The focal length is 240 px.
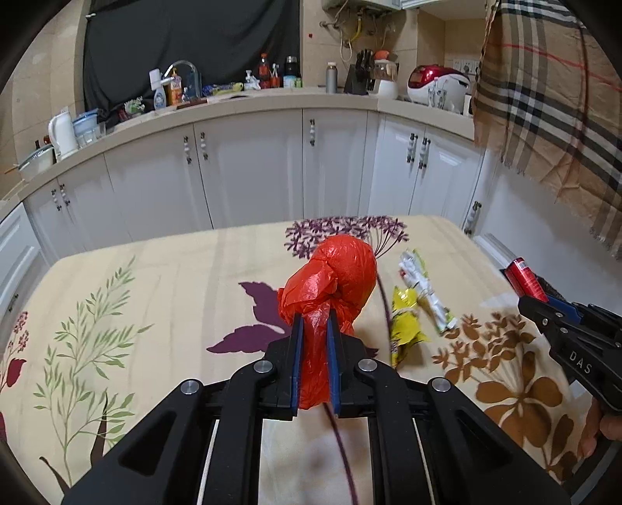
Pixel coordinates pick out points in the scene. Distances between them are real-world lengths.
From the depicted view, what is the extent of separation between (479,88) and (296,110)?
67.7cm

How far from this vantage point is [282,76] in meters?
1.138

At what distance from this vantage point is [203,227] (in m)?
0.998

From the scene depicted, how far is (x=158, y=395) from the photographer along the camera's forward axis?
13.6 centimetres

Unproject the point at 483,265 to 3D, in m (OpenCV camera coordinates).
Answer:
(0.219, 0.006, 0.254)

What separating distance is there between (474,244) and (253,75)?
146.7cm

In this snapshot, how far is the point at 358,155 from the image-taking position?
100.1cm

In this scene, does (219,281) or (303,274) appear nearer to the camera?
(303,274)

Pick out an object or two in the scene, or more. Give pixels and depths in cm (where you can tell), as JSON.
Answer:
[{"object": "cream floral cloth", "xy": [156, 295], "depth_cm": 21.6}, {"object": "crumpled red plastic bag", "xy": [334, 280], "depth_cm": 12.1}, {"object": "plaid cloth", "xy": [552, 93]}]

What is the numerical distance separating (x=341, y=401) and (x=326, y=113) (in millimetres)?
1011

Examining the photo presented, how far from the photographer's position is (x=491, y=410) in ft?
0.402

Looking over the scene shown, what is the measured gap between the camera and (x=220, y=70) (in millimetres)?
984

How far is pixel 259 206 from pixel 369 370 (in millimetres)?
1032

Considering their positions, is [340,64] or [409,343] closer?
[409,343]

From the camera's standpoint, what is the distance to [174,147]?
737mm

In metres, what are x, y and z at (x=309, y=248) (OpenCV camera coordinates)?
(-0.005, -0.014, 0.278)

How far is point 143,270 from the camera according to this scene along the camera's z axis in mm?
247

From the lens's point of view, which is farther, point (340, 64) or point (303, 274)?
point (340, 64)
